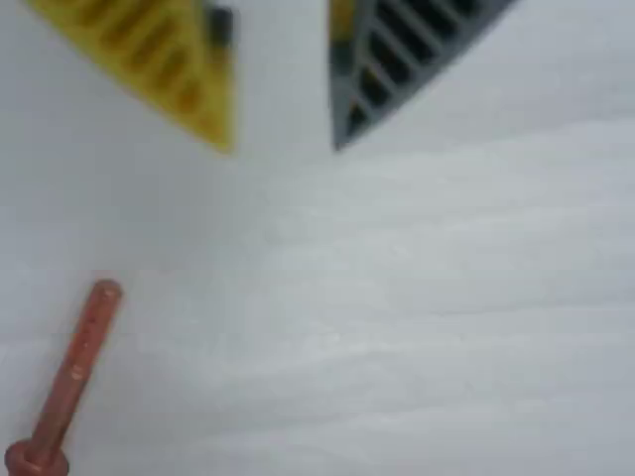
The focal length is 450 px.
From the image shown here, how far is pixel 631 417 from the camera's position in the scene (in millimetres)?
212

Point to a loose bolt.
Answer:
(71, 382)

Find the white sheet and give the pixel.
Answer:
(417, 297)
